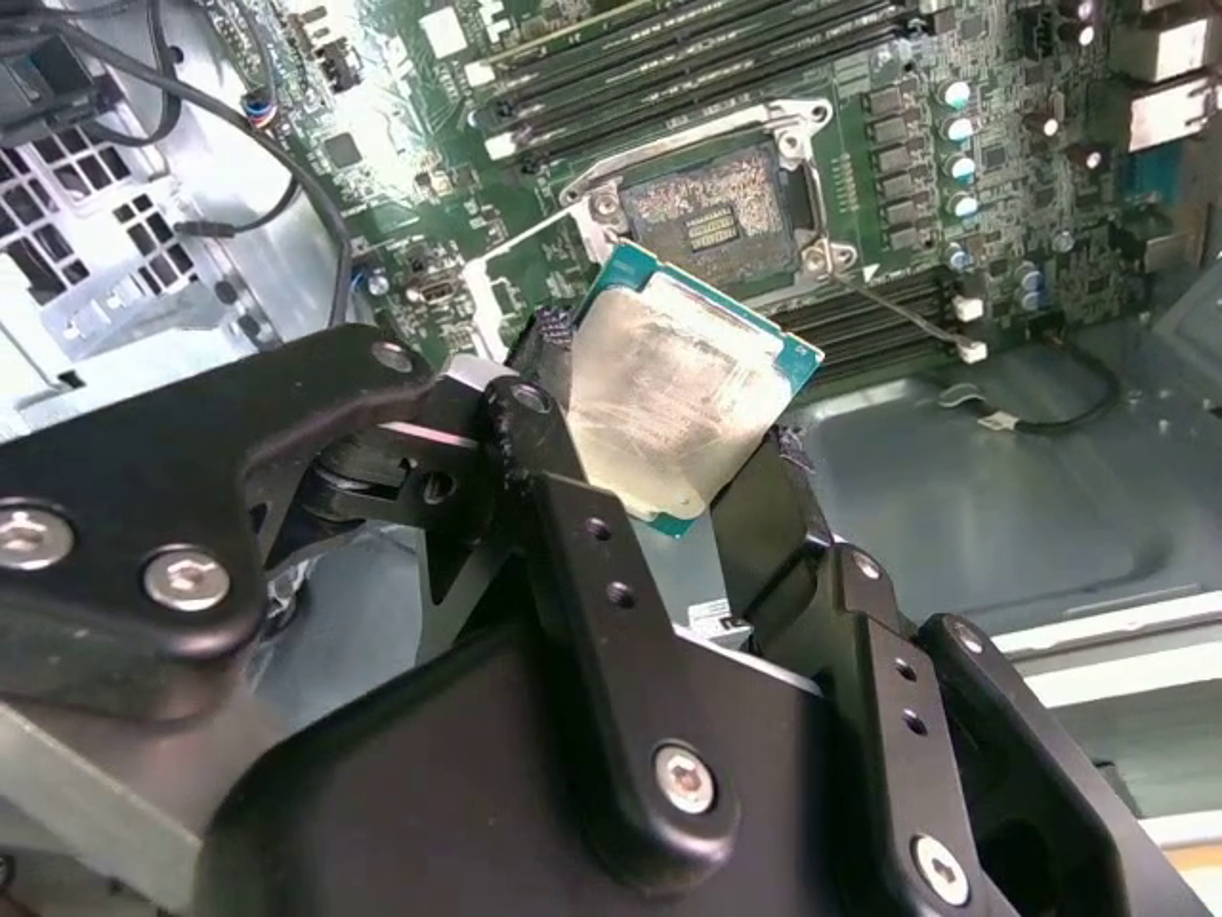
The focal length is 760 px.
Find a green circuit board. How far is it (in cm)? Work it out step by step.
Pixel: (455, 119)
Edge pixels: (331, 187), (1121, 187)
Apparent size = 1121 - 331 = 790 px
True size ≈ 29.6 cm
Distance = focal length × true size / apparent size = 760 × 29.6 / 790 = 28.5 cm
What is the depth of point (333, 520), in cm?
9.9
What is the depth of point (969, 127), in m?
0.261
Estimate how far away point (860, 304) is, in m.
0.307
